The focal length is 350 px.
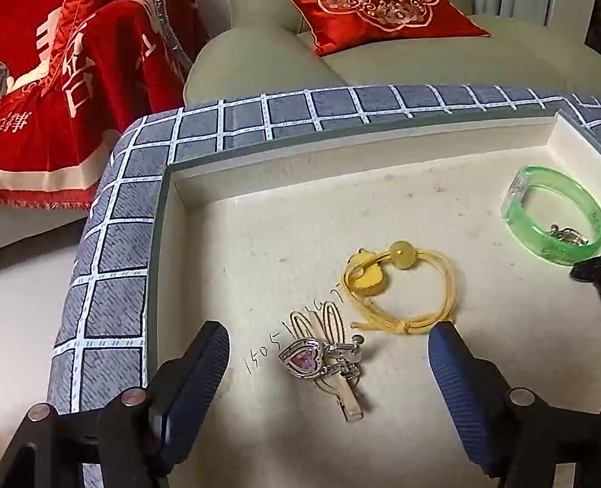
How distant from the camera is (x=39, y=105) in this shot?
0.609 meters

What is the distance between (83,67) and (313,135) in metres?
0.592

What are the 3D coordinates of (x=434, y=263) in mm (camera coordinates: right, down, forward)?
(66, 10, 165)

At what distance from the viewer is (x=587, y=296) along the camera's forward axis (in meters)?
0.143

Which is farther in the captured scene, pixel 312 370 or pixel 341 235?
pixel 341 235

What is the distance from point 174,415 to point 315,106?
0.871 ft

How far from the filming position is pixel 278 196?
0.688 ft

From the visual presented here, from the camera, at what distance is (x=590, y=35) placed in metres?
0.956

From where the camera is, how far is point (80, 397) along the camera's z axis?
0.445ft

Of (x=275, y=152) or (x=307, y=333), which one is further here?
(x=275, y=152)

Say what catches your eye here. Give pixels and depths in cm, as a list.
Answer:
- silver heart-shaped pendant (304, 358): 14.1 cm

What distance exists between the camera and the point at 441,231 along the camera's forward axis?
7.13 inches

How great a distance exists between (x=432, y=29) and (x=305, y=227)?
68.1cm

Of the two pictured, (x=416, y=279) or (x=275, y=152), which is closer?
(x=416, y=279)

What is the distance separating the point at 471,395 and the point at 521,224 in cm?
13.2

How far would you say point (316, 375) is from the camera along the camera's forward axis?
0.136 m

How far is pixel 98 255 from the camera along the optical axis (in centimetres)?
18.9

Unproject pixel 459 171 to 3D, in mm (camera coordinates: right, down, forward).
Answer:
(104, -47, 211)
